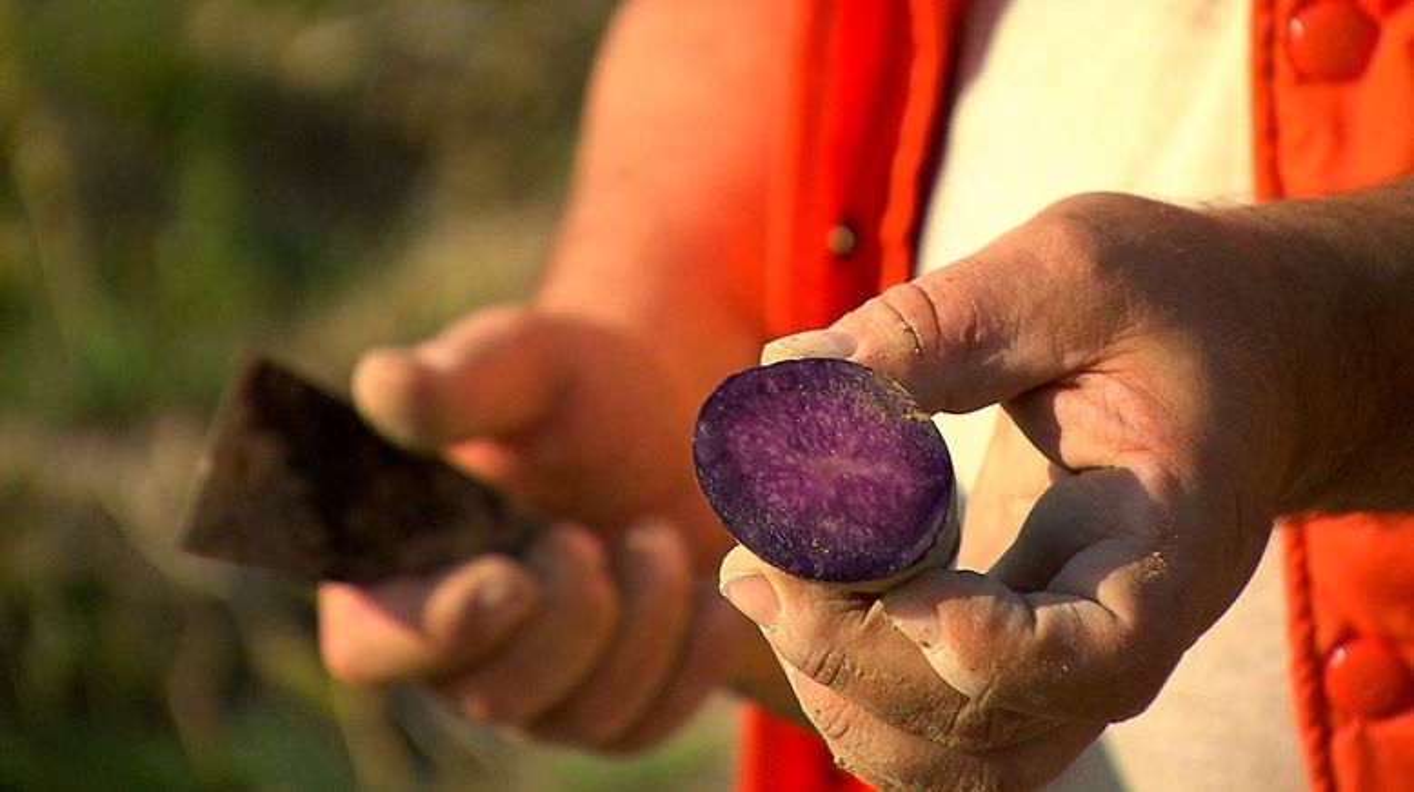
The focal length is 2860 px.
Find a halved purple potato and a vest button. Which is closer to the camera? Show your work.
Halved purple potato: pixel (826, 471), depth ~ 47.2 cm
Vest button: pixel (1367, 680), depth ~ 58.0 cm
Compare the depths: 47.2 < 58.0
Closer: halved purple potato
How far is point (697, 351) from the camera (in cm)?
80.2
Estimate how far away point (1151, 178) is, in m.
0.63
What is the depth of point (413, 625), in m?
0.74
